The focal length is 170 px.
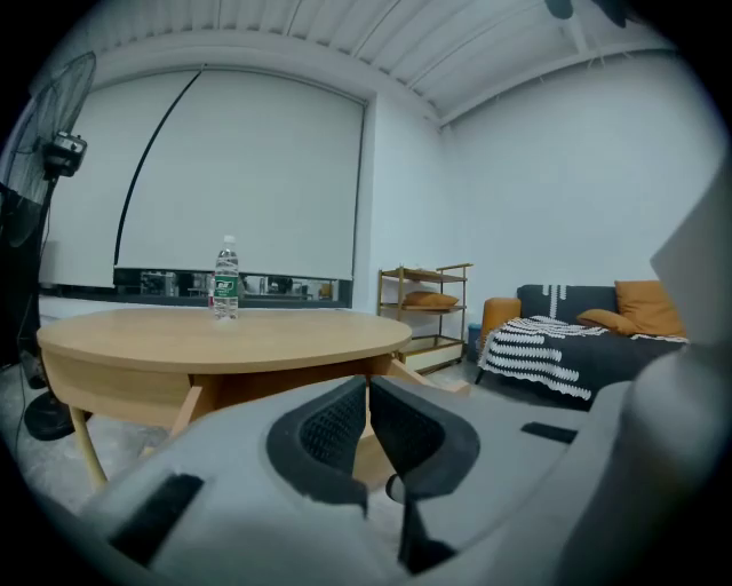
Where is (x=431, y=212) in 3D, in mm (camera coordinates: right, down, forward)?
(623, -774, 1526)

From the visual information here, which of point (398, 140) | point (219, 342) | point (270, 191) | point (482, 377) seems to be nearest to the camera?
point (219, 342)

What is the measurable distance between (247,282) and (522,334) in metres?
1.75

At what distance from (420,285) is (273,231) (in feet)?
3.99

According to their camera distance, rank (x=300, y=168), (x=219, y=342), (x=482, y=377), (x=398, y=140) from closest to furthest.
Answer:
(x=219, y=342), (x=482, y=377), (x=300, y=168), (x=398, y=140)

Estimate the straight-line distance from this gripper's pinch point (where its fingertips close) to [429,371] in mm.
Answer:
1198

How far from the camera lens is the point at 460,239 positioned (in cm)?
166.9

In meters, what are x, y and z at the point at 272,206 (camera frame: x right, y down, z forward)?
(-0.644, -0.588, 1.028)

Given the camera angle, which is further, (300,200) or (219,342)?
(300,200)

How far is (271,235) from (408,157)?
1412 mm

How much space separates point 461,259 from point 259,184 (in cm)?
190.6

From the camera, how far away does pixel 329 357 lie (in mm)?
253

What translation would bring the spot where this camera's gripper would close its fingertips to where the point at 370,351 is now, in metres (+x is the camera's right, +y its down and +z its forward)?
(-0.003, 0.049, 0.179)

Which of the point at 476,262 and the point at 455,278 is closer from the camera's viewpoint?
the point at 455,278

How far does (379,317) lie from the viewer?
63.1 cm

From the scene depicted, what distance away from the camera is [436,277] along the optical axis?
1.18m

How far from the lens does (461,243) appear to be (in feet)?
5.46

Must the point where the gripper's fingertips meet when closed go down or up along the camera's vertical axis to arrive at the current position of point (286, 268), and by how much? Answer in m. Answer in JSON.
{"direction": "up", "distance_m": 0.217}

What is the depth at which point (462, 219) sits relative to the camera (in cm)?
163.6

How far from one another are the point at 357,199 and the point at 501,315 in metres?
1.35

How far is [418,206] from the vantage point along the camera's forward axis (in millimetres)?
1431

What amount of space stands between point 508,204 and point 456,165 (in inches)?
32.08

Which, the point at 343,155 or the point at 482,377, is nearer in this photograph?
the point at 482,377

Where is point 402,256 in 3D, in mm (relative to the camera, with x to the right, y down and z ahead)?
(277, -282, 1340)

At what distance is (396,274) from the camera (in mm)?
1131

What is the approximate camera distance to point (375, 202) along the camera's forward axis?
1.20 metres

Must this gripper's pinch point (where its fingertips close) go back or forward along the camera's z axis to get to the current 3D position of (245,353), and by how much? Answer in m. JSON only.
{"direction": "forward", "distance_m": 0.109}
